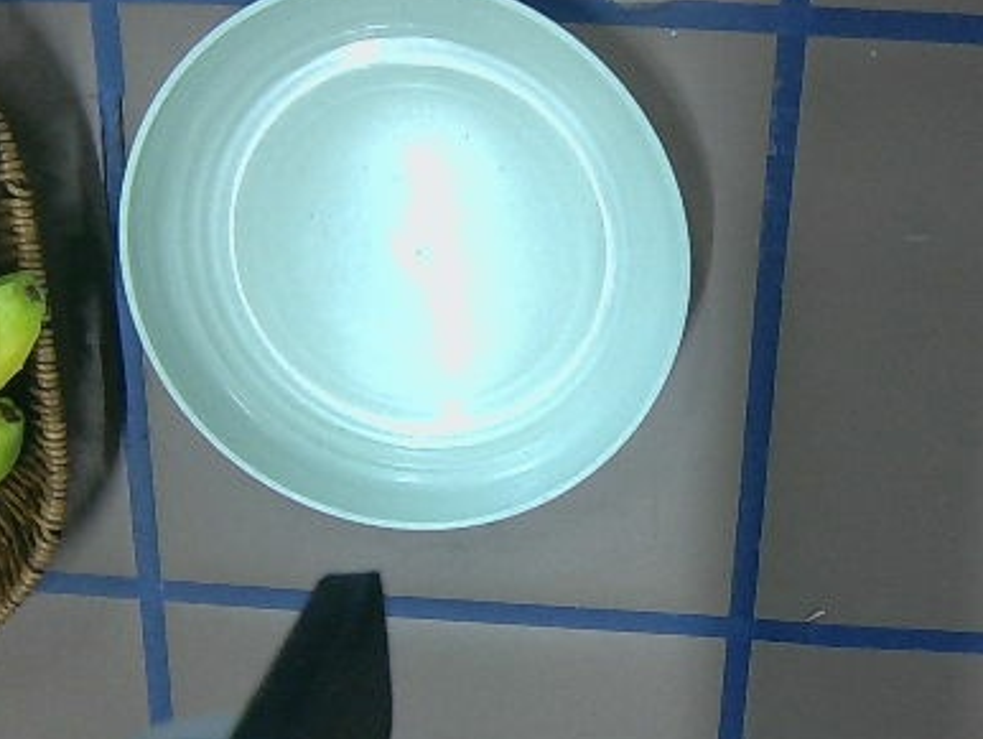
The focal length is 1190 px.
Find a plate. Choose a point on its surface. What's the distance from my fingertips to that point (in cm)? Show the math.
Where the fingertips would meet: pixel (741, 594), depth: about 15.9 cm
Plate: pixel (408, 225), depth: about 42.2 cm
Forward = object depth - fingertip depth = 42.2 - 15.9 = 26.3 cm
Right of the fingertips: about -9.9 cm
Down from the fingertips: about -6.7 cm
Straight-line distance = sqrt(forward^2 + right^2 + down^2) = sqrt(26.3^2 + (-9.9)^2 + (-6.7)^2) = 28.9 cm
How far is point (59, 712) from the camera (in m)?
0.50
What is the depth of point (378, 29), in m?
0.39
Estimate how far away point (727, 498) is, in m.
0.46
